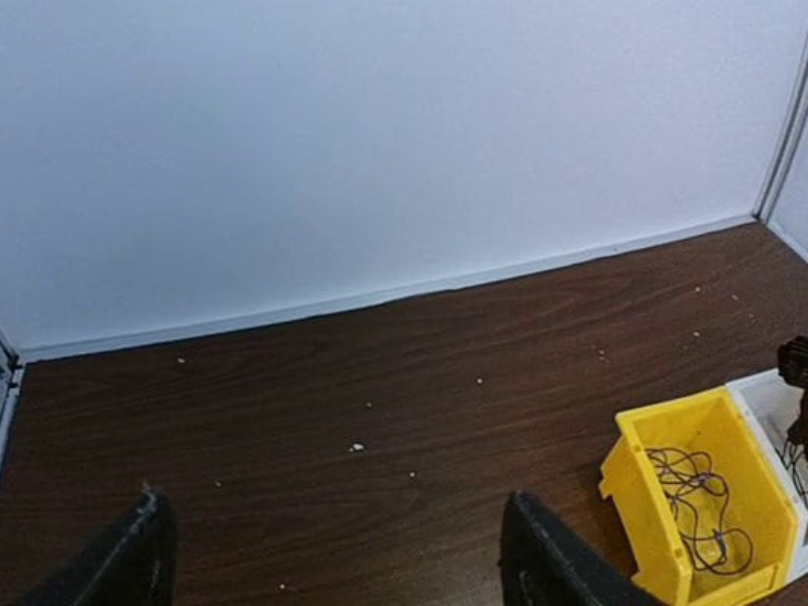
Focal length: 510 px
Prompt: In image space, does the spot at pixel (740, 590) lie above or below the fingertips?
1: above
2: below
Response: 2

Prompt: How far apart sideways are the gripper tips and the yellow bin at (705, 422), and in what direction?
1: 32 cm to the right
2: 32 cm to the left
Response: 1

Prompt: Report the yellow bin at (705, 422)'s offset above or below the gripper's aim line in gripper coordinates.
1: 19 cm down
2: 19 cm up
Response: 1

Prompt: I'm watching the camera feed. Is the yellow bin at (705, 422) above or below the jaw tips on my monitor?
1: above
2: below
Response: 1

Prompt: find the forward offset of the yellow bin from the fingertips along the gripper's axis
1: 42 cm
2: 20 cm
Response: 2

